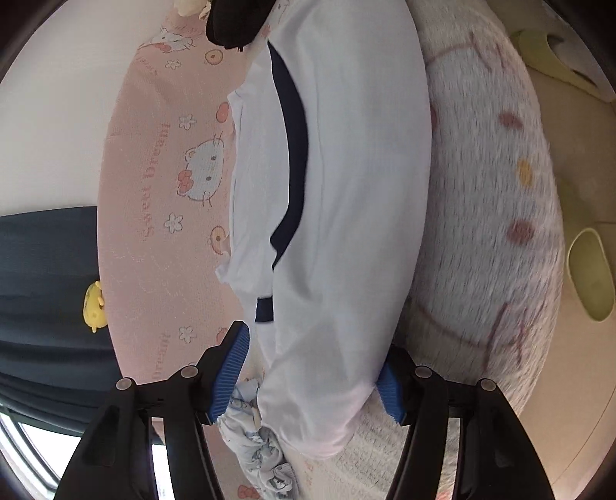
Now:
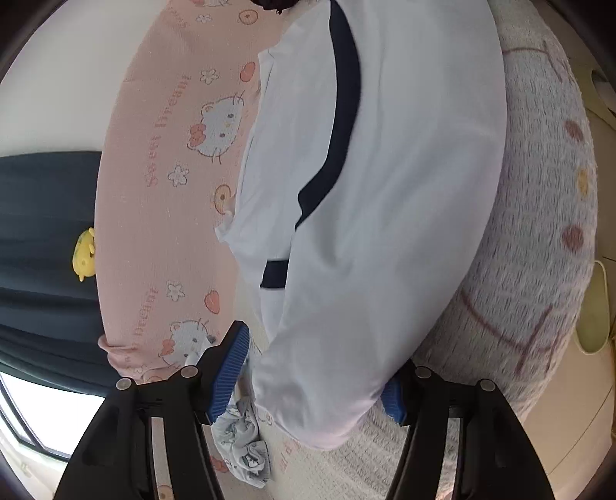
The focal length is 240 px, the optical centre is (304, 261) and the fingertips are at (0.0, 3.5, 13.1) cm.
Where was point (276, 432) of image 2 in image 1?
[295, 453]
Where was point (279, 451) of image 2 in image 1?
[303, 470]
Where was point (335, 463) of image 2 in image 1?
[348, 472]
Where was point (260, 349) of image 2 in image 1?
[262, 377]
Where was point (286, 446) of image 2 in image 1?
[308, 464]
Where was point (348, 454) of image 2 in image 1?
[357, 462]
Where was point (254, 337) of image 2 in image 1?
[257, 365]
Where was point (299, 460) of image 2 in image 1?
[320, 474]
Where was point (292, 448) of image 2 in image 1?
[313, 465]
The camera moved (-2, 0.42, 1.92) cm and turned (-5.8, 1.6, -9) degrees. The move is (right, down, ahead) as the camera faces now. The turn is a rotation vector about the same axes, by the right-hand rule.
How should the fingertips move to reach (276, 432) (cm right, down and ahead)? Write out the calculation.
In image 1: (295, 453)
Lens distortion: too large to triangulate
Estimated depth ≈ 25.7 cm
Right of the camera ≈ -3.7 cm
Down from the camera ≈ 22.9 cm
Offset = (right, down, depth) - fingertips = (-3.7, 22.9, 25.7) - (0.0, 3.5, 13.1) = (-3.7, 19.4, 12.6) cm
Between the fingers? no
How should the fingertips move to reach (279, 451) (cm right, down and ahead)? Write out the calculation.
In image 1: (303, 470)
Lens distortion: too large to triangulate
Estimated depth ≈ 25.3 cm
Right of the camera ≈ -3.5 cm
Down from the camera ≈ 26.5 cm
Offset = (right, down, depth) - fingertips = (-3.5, 26.5, 25.3) - (0.0, 3.5, 13.1) = (-3.5, 23.0, 12.2) cm
Between the fingers? no
